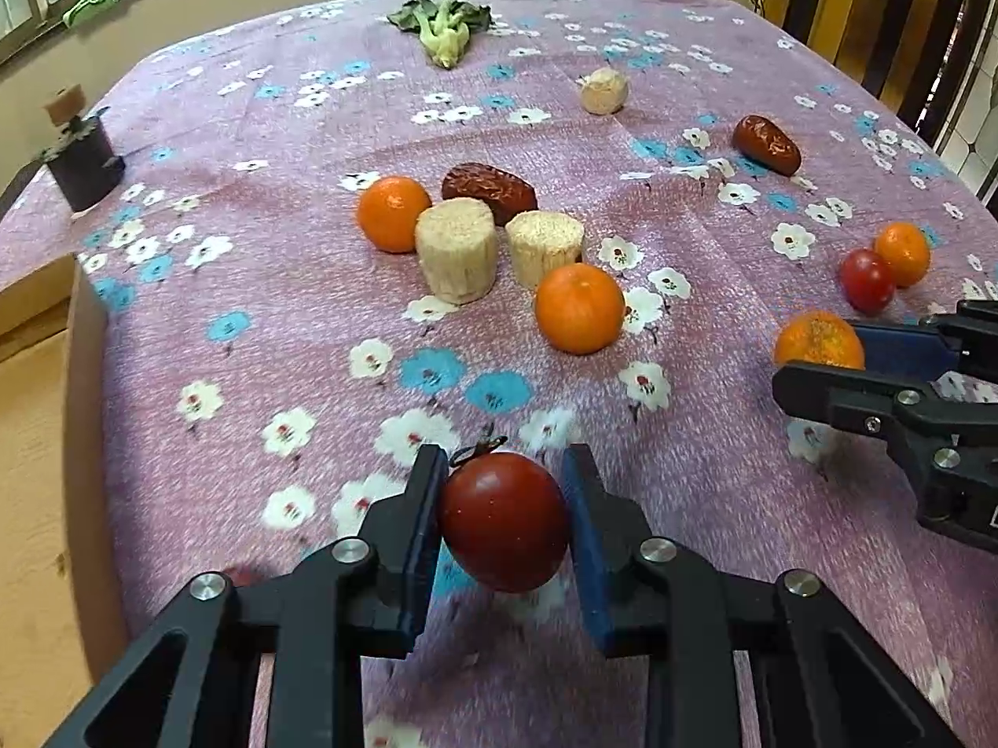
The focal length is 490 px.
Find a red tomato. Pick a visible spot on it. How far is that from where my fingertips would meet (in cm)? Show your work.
Where the fingertips would meet: pixel (501, 461), depth: about 13.1 cm
Red tomato: pixel (504, 522), depth: about 9.6 cm
Forward = object depth - fingertip depth = 9.6 - 13.1 = -3.5 cm
Right of the fingertips: about 0.1 cm
Down from the fingertips: about 0.4 cm
Total distance = sqrt(forward^2 + right^2 + down^2) = sqrt((-3.5)^2 + 0.1^2 + 0.4^2) = 3.5 cm
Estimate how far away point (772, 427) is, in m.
0.162
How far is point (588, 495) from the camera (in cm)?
9.8
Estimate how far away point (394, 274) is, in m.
0.205
